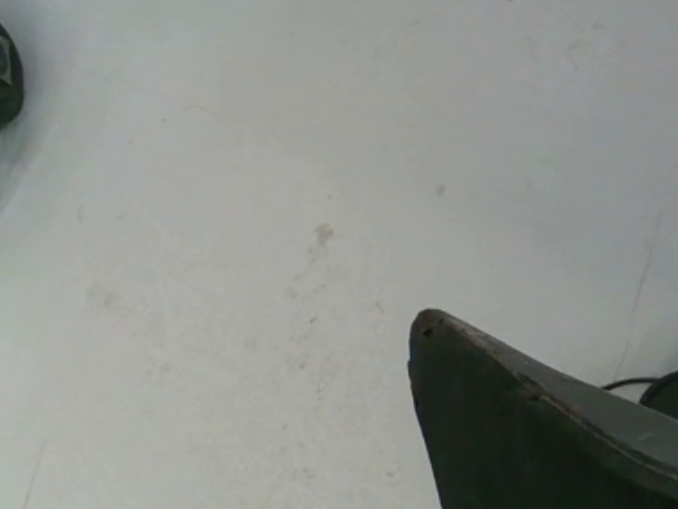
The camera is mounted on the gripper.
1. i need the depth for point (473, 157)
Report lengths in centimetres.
Roughly 47.1 centimetres
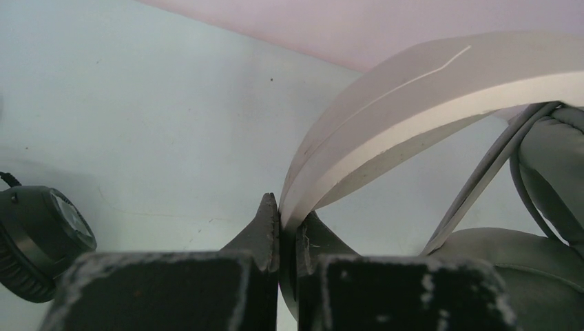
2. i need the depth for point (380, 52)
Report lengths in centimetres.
Roughly 63.5 centimetres
